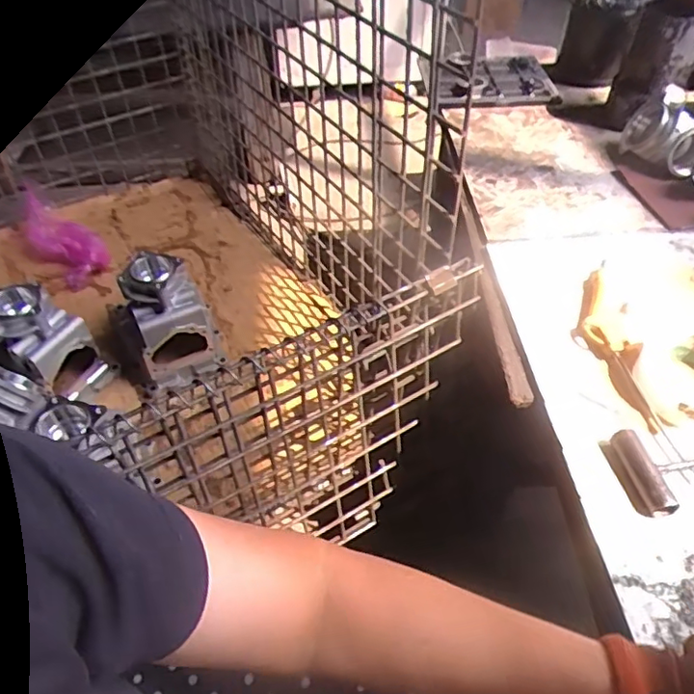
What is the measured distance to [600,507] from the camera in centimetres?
54.3

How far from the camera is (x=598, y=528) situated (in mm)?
530

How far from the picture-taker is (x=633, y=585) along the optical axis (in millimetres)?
497

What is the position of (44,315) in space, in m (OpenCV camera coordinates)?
(-0.472, -0.049, 0.924)

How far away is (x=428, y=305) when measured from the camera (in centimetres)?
75.5

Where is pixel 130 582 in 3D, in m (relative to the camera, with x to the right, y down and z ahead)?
(-0.089, 0.097, 0.243)

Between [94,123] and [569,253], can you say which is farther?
[94,123]

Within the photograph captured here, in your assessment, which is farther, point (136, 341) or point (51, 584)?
point (136, 341)

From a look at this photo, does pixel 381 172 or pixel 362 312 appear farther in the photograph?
pixel 381 172

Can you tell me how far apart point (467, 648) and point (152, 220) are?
122.0 cm

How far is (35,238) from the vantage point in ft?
4.041

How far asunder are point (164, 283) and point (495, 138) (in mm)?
622

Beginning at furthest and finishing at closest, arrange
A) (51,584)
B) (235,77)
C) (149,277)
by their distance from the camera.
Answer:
1. (235,77)
2. (149,277)
3. (51,584)

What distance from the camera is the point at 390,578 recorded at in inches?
14.34

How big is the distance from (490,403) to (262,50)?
64.2cm

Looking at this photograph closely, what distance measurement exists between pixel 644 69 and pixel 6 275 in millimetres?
1264

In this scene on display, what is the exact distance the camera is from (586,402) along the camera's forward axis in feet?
2.051

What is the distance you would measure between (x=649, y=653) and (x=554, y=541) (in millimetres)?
708

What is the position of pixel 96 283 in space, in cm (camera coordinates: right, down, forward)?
(-51.4, -13.0, 121.5)

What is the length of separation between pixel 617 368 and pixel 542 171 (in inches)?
16.74

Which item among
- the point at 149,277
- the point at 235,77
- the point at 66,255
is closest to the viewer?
the point at 149,277

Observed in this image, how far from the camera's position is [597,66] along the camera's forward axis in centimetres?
117.4

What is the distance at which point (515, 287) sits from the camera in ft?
2.486
